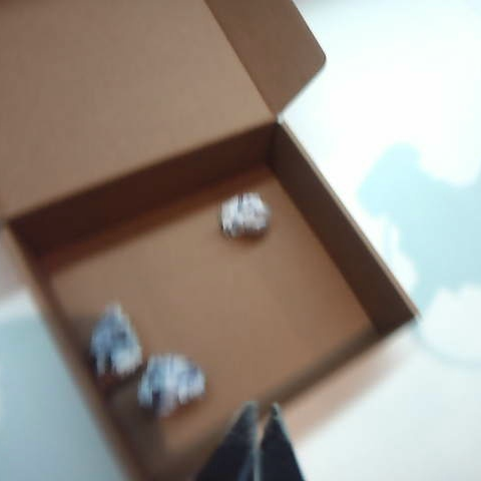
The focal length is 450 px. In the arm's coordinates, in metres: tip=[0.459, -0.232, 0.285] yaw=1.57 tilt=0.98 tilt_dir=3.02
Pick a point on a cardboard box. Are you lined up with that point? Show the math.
Cardboard box: pixel (129, 112)
Where the gripper would land if lowered straight down: (222, 455)
Offset right in the picture ≈ -0.088 m
Offset up in the picture ≈ 0.210 m
Picture right, in the arm's axes = (cos(yaw), sin(yaw)) = (cos(1.57), sin(1.57)) = (0.001, 1.000)
Picture up, in the arm's axes = (-sin(yaw), cos(yaw)) = (-1.000, 0.001)
Move = offset right * picture right + offset up * picture up = -0.088 * (0.001, 1.000) + 0.210 * (-1.000, 0.001) = (-0.210, -0.088) m
Goal = tip + move = (0.459, -0.232) + (-0.210, -0.088) = (0.249, -0.320) m
Length of the move = sqrt((-0.210)^2 + (-0.088)^2) = 0.228 m
Lined up (within 0.02 m)? 0.228 >= 0.02, so no
